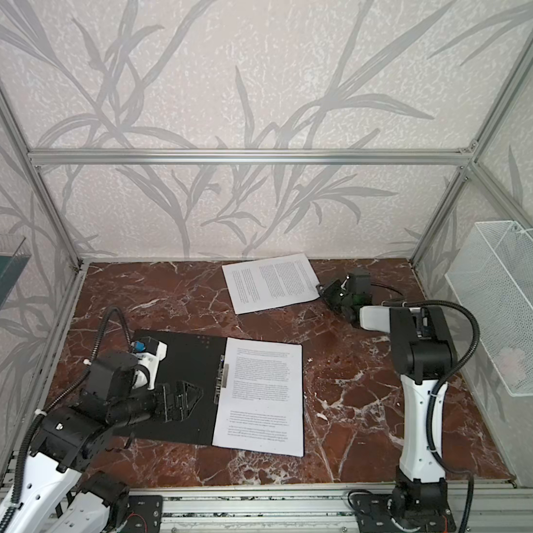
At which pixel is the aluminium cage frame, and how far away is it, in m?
(139, 498), 0.768 m
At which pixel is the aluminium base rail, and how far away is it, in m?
(316, 513), 0.768 m
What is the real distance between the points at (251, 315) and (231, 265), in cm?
23.7
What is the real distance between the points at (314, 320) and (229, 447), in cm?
45.6
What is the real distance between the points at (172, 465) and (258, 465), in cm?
19.7
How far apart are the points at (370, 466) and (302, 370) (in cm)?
27.0
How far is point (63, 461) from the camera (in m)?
0.462
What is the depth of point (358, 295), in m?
0.926
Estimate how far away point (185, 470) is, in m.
0.815
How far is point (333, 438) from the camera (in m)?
0.864
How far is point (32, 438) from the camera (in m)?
0.489
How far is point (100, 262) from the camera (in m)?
1.253
